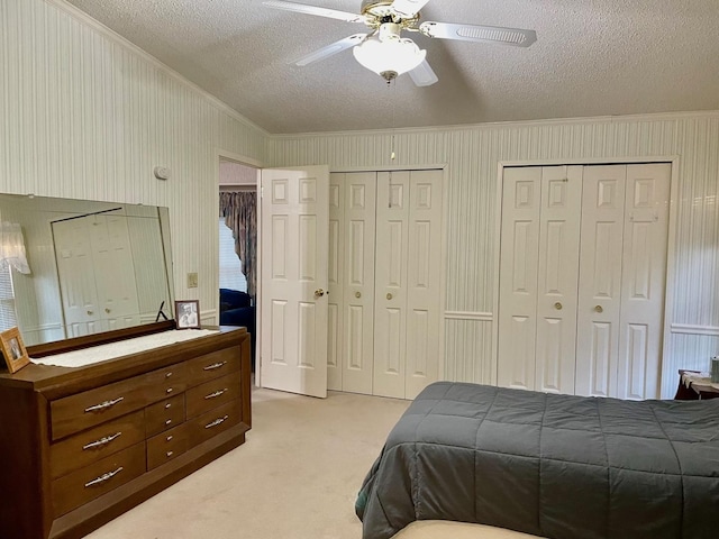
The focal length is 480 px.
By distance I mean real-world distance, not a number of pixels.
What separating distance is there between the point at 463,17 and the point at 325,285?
7.96 ft

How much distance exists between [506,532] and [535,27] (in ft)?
7.64

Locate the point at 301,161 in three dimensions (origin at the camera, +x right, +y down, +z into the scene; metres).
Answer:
(-0.55, -1.02, 4.51)

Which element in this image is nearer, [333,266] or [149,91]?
[149,91]

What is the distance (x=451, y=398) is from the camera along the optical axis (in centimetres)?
237

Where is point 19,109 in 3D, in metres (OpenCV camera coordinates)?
(-1.63, -0.77, 2.29)

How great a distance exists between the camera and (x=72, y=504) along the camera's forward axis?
2.10 metres

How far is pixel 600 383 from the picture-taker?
12.4 feet

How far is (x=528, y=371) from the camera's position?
3939 millimetres

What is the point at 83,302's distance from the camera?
2.64 meters

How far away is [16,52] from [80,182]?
2.19 ft

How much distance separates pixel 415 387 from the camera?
4215mm

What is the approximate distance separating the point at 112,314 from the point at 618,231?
11.8ft

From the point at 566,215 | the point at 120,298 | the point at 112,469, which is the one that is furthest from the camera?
the point at 566,215

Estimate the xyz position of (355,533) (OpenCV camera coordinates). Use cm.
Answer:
(-2, 123, 223)

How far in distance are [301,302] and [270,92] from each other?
69.5 inches

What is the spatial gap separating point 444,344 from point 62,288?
285 centimetres

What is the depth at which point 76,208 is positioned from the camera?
262cm

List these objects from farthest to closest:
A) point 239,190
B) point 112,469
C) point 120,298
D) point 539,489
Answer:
1. point 239,190
2. point 120,298
3. point 112,469
4. point 539,489

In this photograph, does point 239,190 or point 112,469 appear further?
point 239,190

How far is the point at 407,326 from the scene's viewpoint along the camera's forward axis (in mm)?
4234

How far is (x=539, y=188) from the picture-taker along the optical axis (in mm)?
3852

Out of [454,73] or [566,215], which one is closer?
[454,73]
